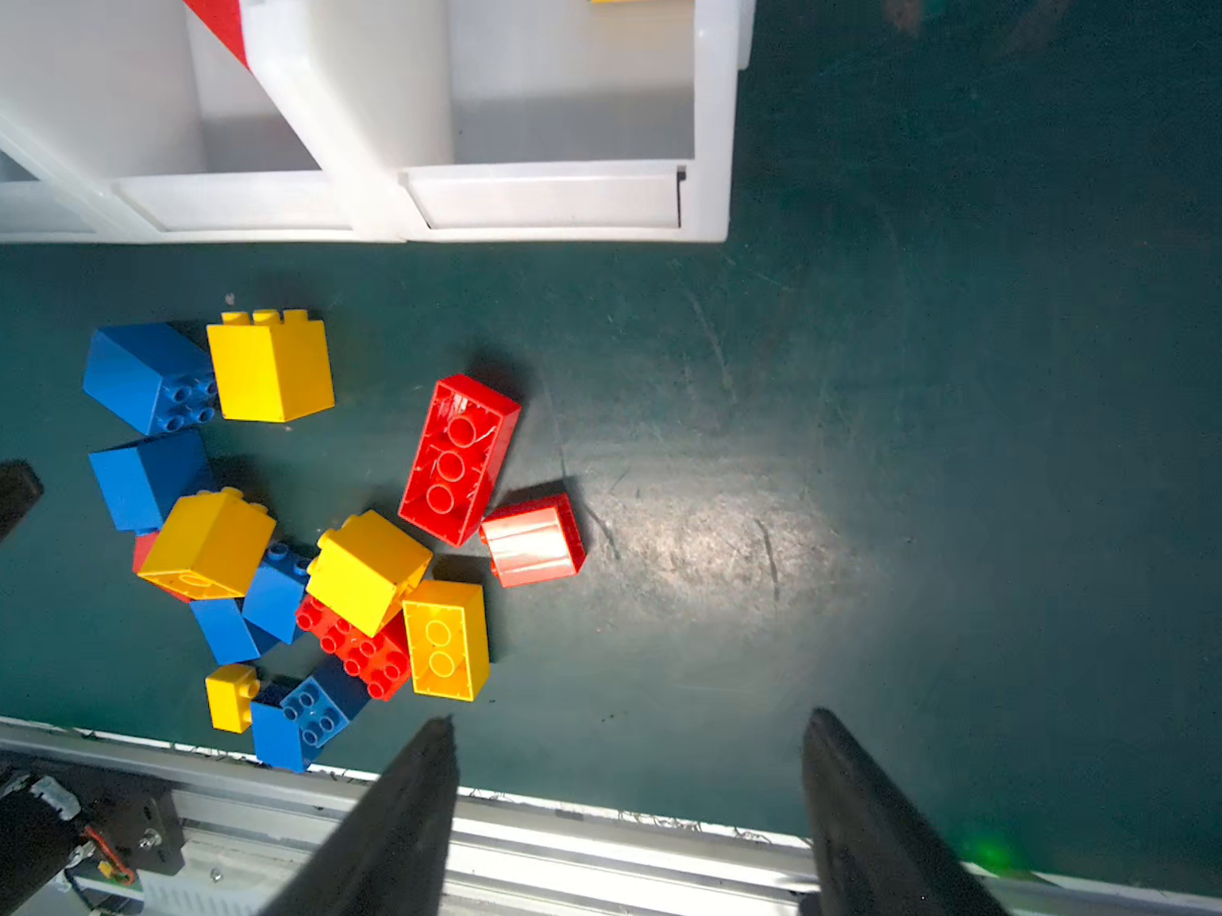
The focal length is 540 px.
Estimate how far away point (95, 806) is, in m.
0.362
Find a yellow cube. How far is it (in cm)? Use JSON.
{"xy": [267, 352], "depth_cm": 22.3}
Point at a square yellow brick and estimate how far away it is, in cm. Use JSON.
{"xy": [213, 537], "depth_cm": 25.2}
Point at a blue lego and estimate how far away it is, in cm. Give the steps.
Location: (150, 379)
Endpoints: (145, 325), (153, 434)
Span in the image = sqrt((153 - 145)**2 + (434 - 325)**2) = 109 px
True span ~ 4.8 cm
Depth = focal length * true span / span in the image = 540 * 4.8 / 109 = 23.8 cm
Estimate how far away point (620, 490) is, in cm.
23.8
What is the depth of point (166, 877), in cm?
38.1
